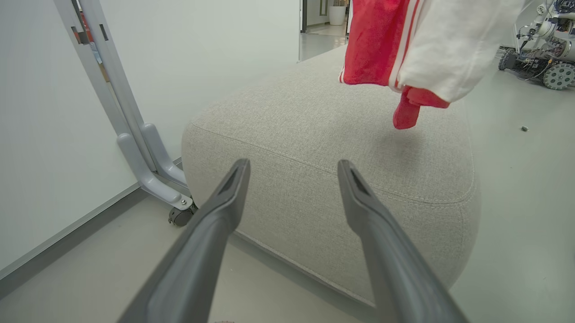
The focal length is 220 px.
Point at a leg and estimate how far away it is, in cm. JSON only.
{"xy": [153, 179], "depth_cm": 64.9}
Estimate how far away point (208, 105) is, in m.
0.480
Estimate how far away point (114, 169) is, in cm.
58.4
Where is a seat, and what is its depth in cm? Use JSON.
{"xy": [337, 147], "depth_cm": 32.2}
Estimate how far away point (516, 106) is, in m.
1.275
